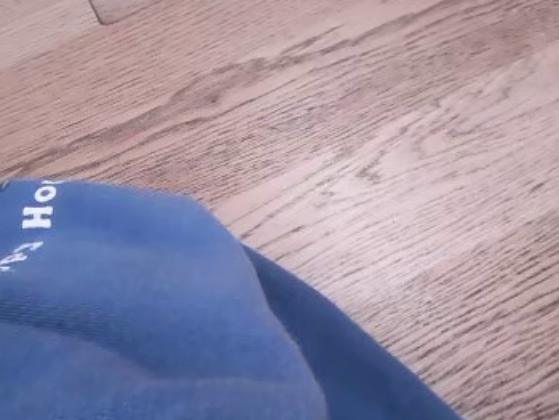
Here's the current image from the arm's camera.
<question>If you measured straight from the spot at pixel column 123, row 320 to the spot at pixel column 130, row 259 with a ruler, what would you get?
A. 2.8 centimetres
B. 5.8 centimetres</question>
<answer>A</answer>
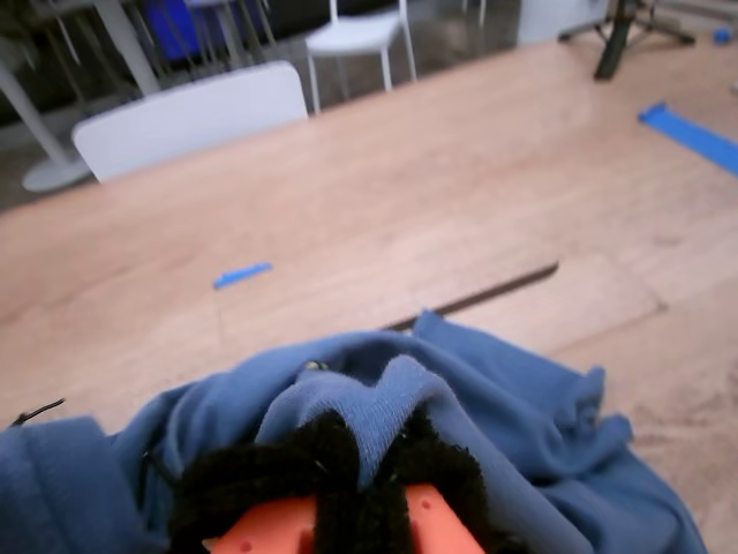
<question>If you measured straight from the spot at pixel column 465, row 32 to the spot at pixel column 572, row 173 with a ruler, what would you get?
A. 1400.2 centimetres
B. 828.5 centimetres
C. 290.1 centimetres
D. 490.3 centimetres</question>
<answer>C</answer>
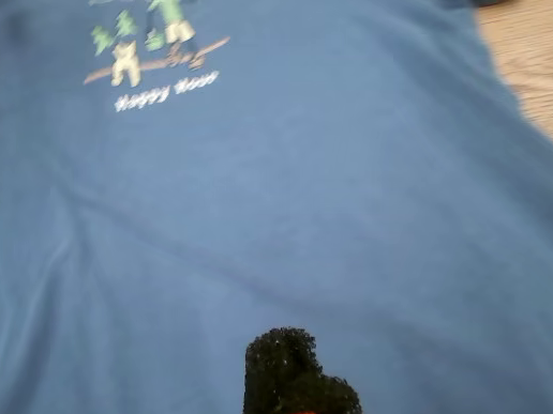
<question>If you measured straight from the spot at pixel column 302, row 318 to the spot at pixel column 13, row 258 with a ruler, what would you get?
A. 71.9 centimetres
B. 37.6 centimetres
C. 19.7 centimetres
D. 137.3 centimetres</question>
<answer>C</answer>
